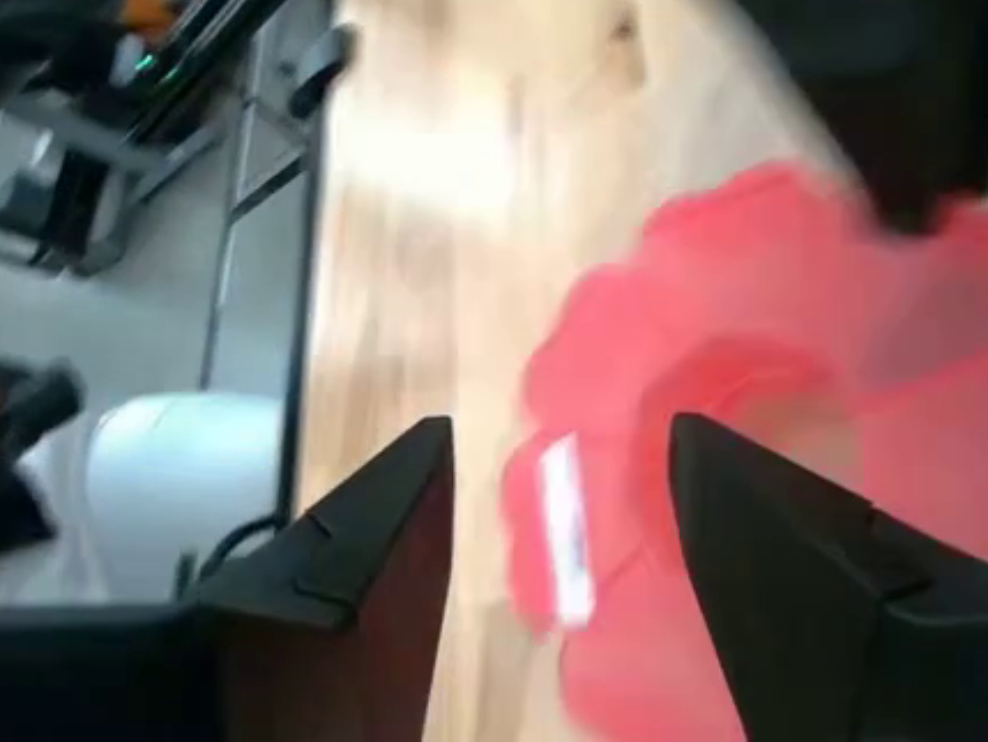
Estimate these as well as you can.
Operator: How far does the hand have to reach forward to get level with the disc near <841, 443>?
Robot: approx. 0.046 m
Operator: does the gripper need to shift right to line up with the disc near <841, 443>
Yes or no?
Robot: yes
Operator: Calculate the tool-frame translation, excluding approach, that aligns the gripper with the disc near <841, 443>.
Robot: 0.065 m to the right, 0.025 m down
